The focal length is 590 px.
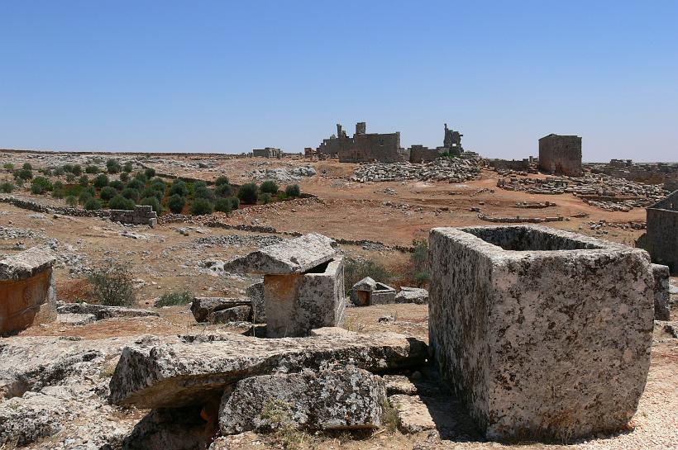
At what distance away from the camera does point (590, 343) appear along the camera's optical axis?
3.78 metres

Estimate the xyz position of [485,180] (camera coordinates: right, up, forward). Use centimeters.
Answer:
(952, 290, 3819)

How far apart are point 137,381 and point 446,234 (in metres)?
2.66

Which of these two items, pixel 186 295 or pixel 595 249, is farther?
pixel 186 295

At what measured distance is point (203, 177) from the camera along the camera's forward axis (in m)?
42.3

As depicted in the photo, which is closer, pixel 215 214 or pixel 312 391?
pixel 312 391

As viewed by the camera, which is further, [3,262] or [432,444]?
[3,262]

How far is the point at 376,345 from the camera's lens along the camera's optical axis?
4.78 metres

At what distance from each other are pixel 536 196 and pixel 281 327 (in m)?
27.6

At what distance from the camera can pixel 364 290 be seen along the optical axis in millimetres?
12656

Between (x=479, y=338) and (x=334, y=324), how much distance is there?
3825mm

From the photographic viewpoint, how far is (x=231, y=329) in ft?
28.6

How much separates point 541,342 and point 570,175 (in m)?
37.7

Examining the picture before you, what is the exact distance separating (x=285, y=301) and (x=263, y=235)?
15189 millimetres

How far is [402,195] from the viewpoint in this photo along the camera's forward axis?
34.3 meters

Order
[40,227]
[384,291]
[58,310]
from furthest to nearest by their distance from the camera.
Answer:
[40,227] > [384,291] > [58,310]

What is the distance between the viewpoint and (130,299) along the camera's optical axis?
13.0 meters

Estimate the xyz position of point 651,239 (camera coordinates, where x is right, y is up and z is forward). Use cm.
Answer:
(866, -39, 1633)

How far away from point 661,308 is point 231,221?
21349 mm

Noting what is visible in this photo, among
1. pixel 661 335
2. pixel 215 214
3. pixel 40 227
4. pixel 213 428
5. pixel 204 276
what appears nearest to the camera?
pixel 213 428

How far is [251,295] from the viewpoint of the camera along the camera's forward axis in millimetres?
9352

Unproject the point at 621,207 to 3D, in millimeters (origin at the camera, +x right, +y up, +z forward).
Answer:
(14107, 867, 29406)

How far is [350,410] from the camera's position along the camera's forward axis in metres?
3.94
